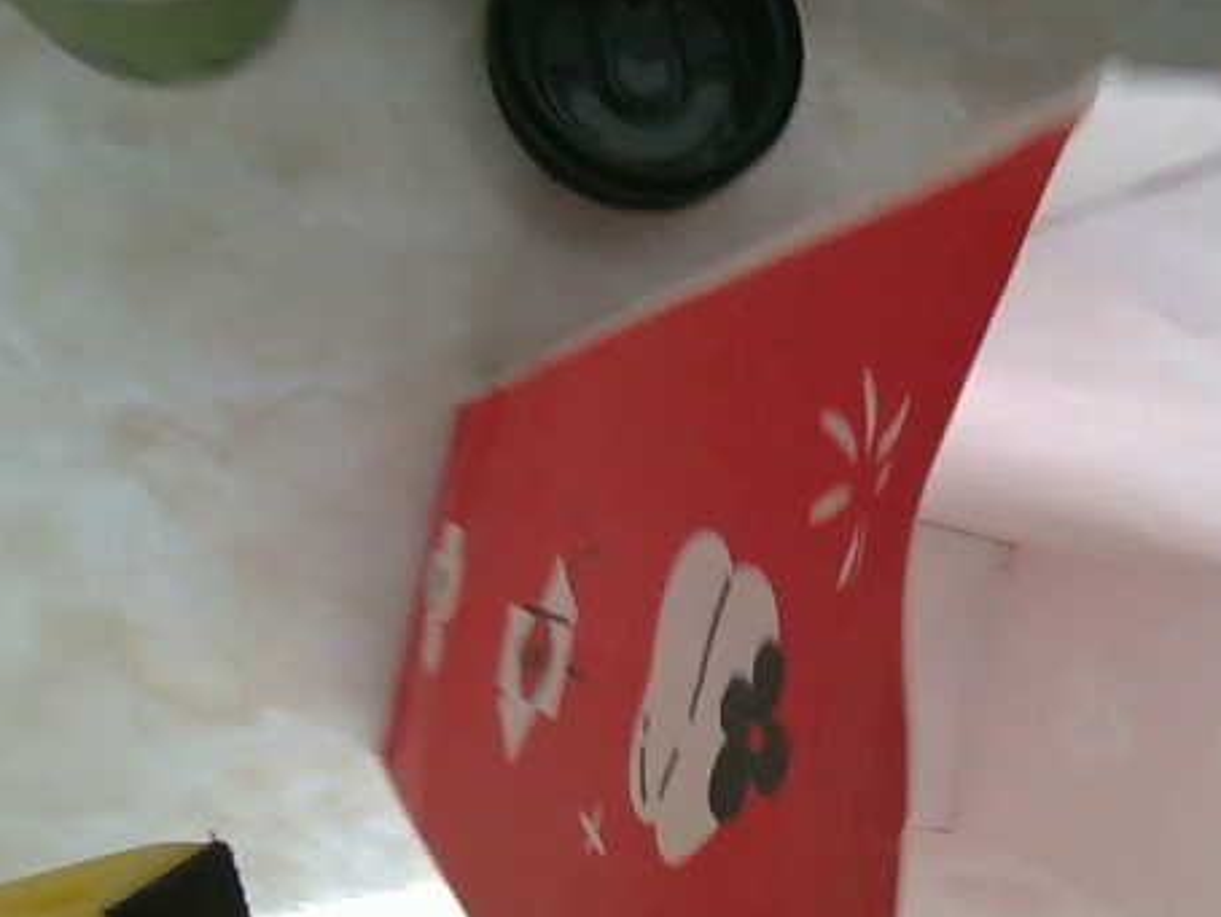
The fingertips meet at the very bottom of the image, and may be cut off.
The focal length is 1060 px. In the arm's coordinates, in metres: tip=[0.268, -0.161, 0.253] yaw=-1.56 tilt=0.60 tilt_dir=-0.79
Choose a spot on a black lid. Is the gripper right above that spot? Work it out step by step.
Black lid: at (644, 25)
Going straight down, the gripper lands at: (398, 602)
Offset right in the image ≈ 0.067 m
Offset up in the image ≈ 0.169 m
Image right, in the arm's axes = (cos(yaw), sin(yaw)) = (cos(-1.56), sin(-1.56)) = (0.011, -1.000)
Image up, in the arm's axes = (-sin(yaw), cos(yaw)) = (1.000, 0.011)
Move = offset right × image right + offset up × image up = 0.067 × (0.011, -1.000) + 0.169 × (1.000, 0.011) = (0.170, -0.065) m
Target = tip + move = (0.268, -0.161) + (0.170, -0.065) = (0.438, -0.226) m
Distance to move = √(0.170² + (-0.065)²) = 0.182 m
Lined up (within 0.02 m)? 0.182 ≥ 0.02, so no
